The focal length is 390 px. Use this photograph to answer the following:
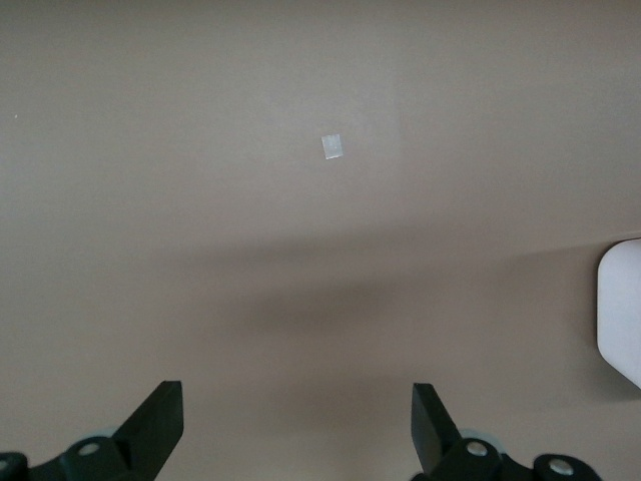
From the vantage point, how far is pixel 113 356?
581 mm

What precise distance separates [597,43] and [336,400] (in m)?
0.612

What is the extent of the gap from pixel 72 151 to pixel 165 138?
5.07 inches

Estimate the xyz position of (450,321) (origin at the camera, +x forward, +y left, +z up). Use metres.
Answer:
(0.575, -0.188, -0.113)

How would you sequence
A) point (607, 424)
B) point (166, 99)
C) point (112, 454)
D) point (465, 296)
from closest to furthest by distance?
1. point (112, 454)
2. point (166, 99)
3. point (465, 296)
4. point (607, 424)

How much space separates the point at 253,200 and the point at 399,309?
26.1 centimetres

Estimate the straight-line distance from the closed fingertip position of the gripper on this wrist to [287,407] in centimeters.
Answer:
47.8

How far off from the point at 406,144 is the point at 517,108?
15.5 centimetres

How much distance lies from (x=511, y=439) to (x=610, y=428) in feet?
0.517

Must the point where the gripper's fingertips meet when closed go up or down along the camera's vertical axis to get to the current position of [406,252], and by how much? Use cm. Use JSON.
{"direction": "up", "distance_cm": 5.2}

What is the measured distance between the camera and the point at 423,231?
547 millimetres

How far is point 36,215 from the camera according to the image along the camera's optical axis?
21.14 inches

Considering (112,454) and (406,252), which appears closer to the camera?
(112,454)

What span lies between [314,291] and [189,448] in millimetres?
331

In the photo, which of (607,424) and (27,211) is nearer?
(27,211)

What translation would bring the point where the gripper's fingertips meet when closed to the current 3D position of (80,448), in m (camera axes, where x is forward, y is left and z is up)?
(-0.061, 0.055, 0.008)

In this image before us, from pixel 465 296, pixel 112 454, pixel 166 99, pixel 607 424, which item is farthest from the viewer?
pixel 607 424

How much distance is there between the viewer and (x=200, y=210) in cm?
53.8

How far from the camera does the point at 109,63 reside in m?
0.498

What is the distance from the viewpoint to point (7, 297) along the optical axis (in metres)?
0.561

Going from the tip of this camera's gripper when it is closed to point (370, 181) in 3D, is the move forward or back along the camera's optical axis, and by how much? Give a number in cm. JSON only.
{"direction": "forward", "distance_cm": 36.8}

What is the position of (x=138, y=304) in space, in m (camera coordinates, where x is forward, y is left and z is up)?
(0.565, 0.270, -0.087)

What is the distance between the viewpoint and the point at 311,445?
61.5 centimetres

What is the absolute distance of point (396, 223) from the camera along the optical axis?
545 millimetres

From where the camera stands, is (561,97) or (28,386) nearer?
(561,97)

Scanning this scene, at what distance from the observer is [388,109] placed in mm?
514

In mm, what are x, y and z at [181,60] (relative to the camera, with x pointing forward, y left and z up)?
(498, 183, 238)
